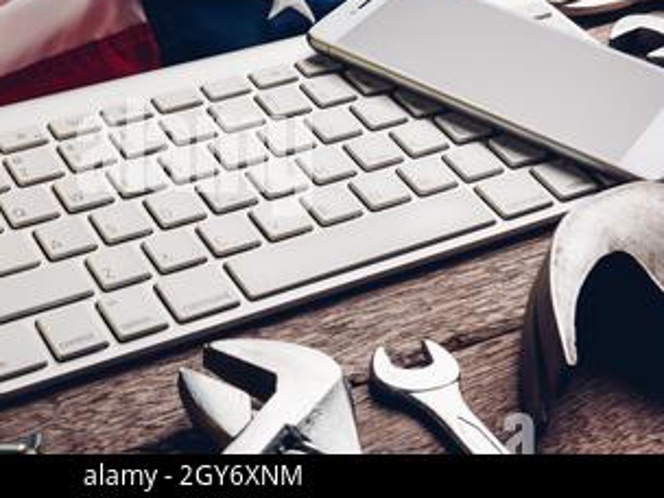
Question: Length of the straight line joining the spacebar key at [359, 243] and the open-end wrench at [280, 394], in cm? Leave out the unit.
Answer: 9.0

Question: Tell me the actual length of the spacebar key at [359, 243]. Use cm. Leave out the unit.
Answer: 8.9

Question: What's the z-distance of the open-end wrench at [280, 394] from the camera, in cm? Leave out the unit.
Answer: 60.4

